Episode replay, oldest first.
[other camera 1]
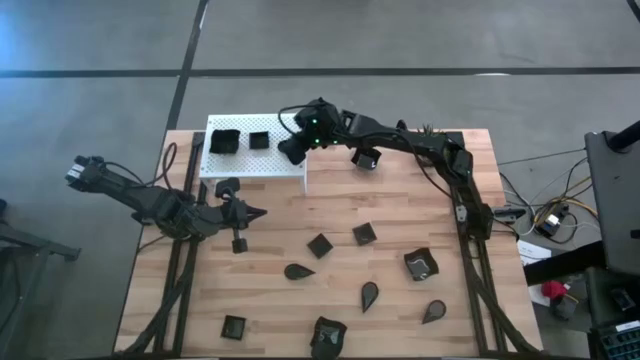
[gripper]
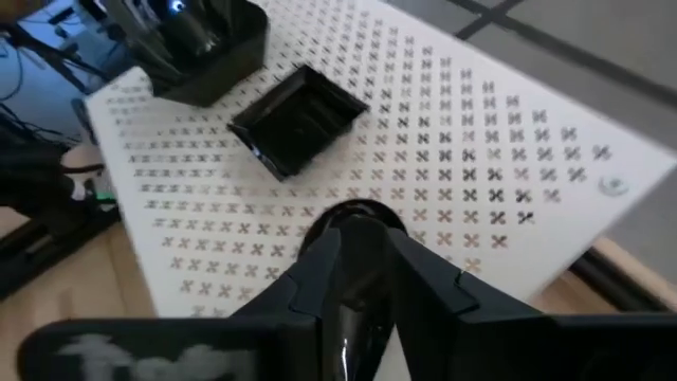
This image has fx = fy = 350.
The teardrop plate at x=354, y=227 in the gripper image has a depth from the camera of 6 inches.
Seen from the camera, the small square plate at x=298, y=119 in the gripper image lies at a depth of 8 inches.
